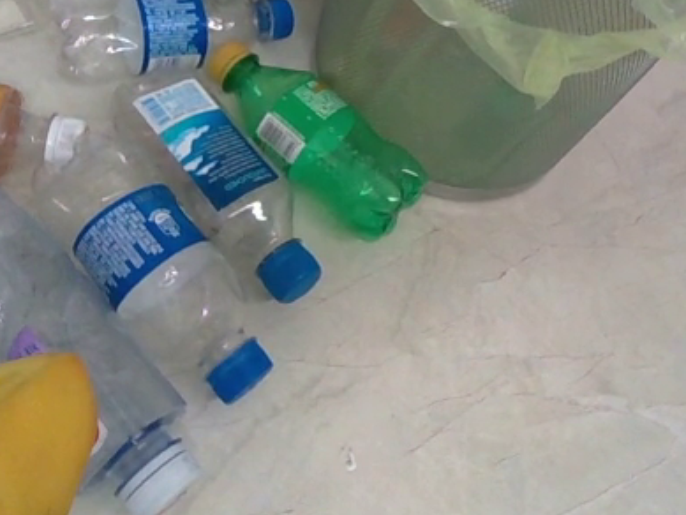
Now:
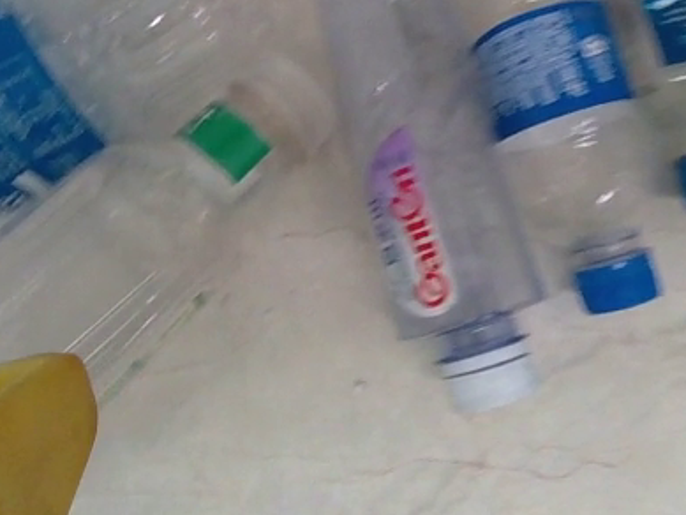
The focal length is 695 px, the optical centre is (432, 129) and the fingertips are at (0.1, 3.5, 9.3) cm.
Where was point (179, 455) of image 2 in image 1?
out of view
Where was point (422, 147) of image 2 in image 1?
[47, 335]
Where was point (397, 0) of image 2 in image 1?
out of view
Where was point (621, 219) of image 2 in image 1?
[225, 324]
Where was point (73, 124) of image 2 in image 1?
out of view
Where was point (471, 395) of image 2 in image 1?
[146, 502]
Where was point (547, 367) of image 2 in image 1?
[218, 462]
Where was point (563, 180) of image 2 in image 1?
[171, 316]
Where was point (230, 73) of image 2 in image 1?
out of view
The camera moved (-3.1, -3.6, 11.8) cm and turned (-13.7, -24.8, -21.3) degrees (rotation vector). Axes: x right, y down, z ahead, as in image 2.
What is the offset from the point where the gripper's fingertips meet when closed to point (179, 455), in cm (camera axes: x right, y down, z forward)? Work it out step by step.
Same point in image 1: out of view, so can't triangulate
Depth ≈ 24.6 cm
Right of the camera ≈ -9.1 cm
Down from the camera ≈ 11.7 cm
From the fingertips = (right, down, depth) - fingertips = (-9.1, 11.7, 24.6) - (0.1, 3.5, 9.3) = (-9.2, 8.2, 15.3) cm
If I closed now, would that point be between the fingertips? no
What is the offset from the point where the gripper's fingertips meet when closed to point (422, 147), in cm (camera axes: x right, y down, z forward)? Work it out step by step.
Same point in image 1: (47, 335)
Lens distortion: small
Without the rotation = (47, 335) rotated by (13.7, 24.8, 21.3) degrees = (369, 70)
Parallax in y = 70 - 147 = -77 px
Pixels from centre = 70 - 129 = -59 px
Depth = (focal length * move down - pixels from centre * move ahead) / parallax = (695 * (-3.6) - (-59) * 11.8) / (-77) = (-2502 - (-696.2)) / (-77) = -1805.8 / (-77) = 23.5 cm
Right of the camera = (x - centre x) * depth / focal length = (422 - 432) * 23.5 / 695 = -0.3 cm
Down from the camera = (y - centre y) * depth / focal length = (147 - 129) * 23.5 / 695 = 0.6 cm
From the fingertips = (right, down, depth) - fingertips = (-0.3, 0.6, 23.5) - (0.1, 3.5, 9.3) = (-0.4, -2.9, 14.2) cm
If I closed now, would that point be between the fingertips? no
